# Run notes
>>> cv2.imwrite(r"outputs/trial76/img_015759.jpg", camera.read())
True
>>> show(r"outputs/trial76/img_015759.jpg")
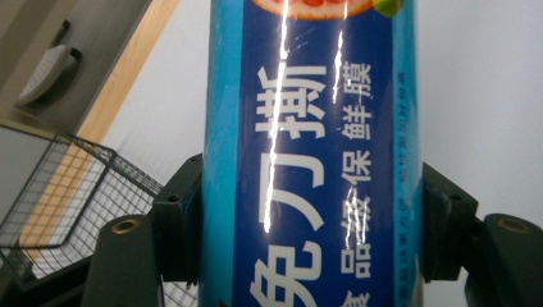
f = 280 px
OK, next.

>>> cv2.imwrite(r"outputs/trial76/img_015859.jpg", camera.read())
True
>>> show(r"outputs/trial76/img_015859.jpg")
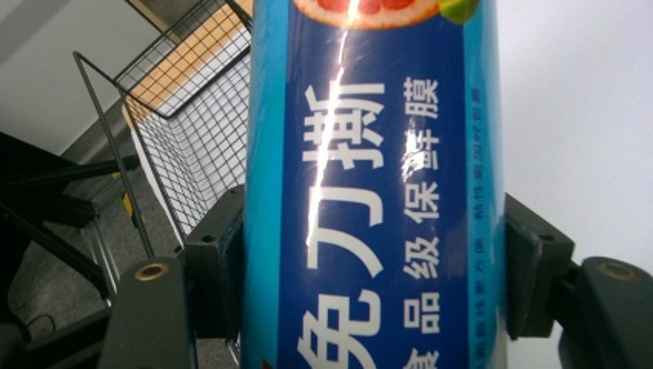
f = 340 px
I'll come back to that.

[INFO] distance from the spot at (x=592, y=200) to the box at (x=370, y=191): 23.4 cm.
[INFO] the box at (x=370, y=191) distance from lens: 6.0 cm.
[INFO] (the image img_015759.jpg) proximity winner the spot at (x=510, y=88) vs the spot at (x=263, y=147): The spot at (x=263, y=147).
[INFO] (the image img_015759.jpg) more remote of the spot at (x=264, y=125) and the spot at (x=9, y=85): The spot at (x=9, y=85).
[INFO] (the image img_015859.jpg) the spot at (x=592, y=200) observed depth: 22.2 cm.
